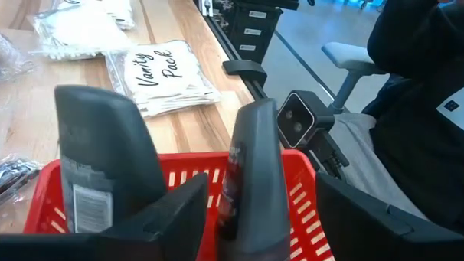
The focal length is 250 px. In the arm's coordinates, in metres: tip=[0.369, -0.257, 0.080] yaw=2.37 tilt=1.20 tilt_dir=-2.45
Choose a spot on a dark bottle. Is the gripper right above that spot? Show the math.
Dark bottle: at (255, 184)
Going straight down, the gripper lands at: (265, 183)
Offset right in the image ≈ -0.008 m
Offset up in the image ≈ -0.009 m
Image right, in the arm's axes = (cos(yaw), sin(yaw)) = (cos(2.37), sin(2.37)) = (-0.717, 0.697)
Image up, in the arm's axes = (-sin(yaw), cos(yaw)) = (-0.697, -0.717)
Move = offset right × image right + offset up × image up = -0.008 × (-0.717, 0.697) + (-0.009) × (-0.697, -0.717) = (0.012, 0.001) m
New position = tip + move = (0.369, -0.257) + (0.012, 0.001) = (0.381, -0.256) m
Distance to move = √(0.012² + 0.001²) = 0.012 m
Lined up (within 0.02 m)? 0.012 < 0.02, so yes
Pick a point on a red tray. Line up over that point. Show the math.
Red tray: at (298, 165)
Going straight down, the gripper lands at: (265, 183)
Offset right in the image ≈ 0.037 m
Offset up in the image ≈ 0.047 m
Image right, in the arm's axes = (cos(yaw), sin(yaw)) = (cos(2.37), sin(2.37)) = (-0.717, 0.697)
Image up, in the arm's axes = (-sin(yaw), cos(yaw)) = (-0.697, -0.717)
Move = offset right × image right + offset up × image up = 0.037 × (-0.717, 0.697) + 0.047 × (-0.697, -0.717) = (-0.059, -0.008) m
New position = tip + move = (0.369, -0.257) + (-0.059, -0.008) = (0.310, -0.265) m
Distance to move = √((-0.059)² + (-0.008)²) = 0.060 m
Already lined up (within 0.02 m)? 0.060 ≥ 0.02, so no
